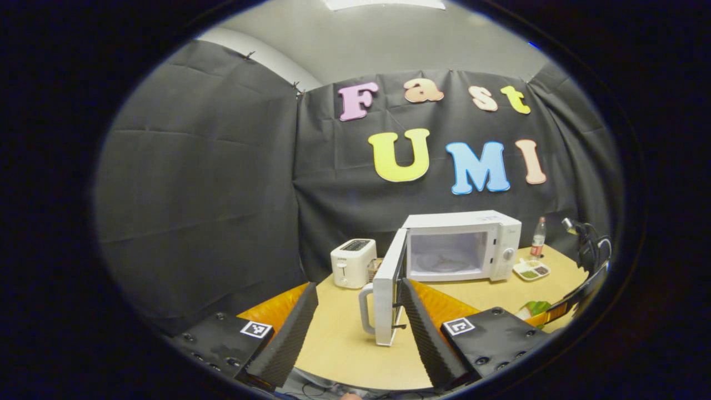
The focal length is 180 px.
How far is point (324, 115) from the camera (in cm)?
107.4
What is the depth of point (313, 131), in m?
1.081
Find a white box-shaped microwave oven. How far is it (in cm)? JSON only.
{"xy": [482, 236], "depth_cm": 53.4}
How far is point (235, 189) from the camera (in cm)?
69.6
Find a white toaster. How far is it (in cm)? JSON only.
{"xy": [354, 254], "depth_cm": 62.0}
